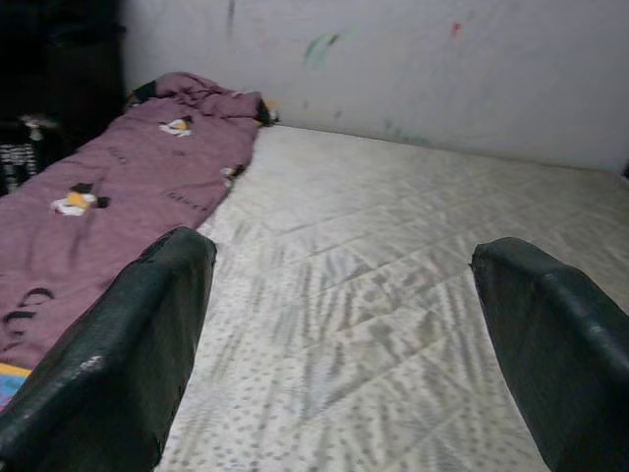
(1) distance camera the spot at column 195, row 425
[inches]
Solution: 18.9 in
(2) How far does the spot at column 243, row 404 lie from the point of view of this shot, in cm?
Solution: 50.7 cm
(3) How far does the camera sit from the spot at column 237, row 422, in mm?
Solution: 486 mm
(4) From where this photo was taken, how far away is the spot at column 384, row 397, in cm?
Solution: 53.6 cm
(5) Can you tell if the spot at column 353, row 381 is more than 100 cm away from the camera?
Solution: no
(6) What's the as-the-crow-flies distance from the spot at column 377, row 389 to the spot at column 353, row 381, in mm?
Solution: 35 mm
